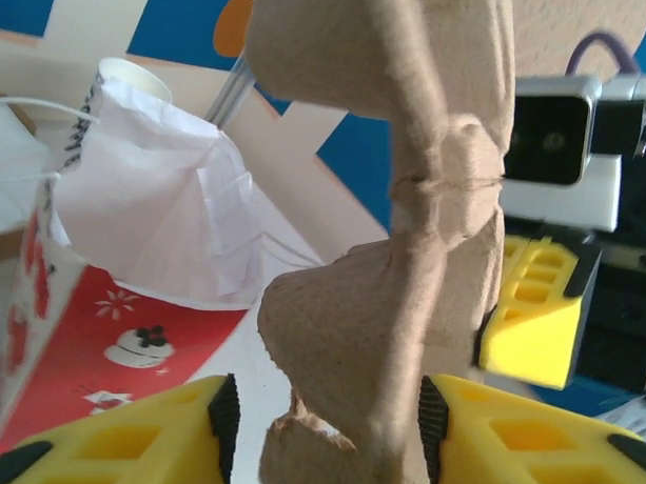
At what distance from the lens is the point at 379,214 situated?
32.17 inches

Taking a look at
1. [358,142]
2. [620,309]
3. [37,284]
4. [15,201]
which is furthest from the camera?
[358,142]

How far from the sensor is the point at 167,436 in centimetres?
6.6

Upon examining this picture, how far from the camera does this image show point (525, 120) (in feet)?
0.576

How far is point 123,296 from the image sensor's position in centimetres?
23.4

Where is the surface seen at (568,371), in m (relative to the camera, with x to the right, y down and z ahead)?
(0.087, 0.046, 0.145)

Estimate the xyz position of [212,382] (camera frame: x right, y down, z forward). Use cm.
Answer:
(-2.3, 2.9, 8.6)

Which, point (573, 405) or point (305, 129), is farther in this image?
point (305, 129)

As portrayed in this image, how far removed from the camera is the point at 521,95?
0.171 metres

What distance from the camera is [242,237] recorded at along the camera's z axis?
1.114ft

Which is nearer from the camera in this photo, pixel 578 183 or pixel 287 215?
pixel 578 183

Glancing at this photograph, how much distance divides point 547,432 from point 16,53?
0.701 m

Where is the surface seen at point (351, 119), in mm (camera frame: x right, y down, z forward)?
(55, -238, 804)

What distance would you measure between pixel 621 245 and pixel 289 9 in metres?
0.173

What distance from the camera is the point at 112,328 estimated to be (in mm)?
250

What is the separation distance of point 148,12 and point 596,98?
66.0 cm

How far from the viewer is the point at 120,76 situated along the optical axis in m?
0.499

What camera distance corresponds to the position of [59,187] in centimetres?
24.3

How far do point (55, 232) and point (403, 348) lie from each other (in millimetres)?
206

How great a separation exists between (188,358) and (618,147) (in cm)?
28.0

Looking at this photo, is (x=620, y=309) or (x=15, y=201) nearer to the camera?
(x=620, y=309)

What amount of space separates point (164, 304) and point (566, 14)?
0.643 m

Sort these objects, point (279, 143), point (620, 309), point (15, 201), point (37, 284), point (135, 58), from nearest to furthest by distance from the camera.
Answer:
point (620, 309)
point (37, 284)
point (15, 201)
point (135, 58)
point (279, 143)
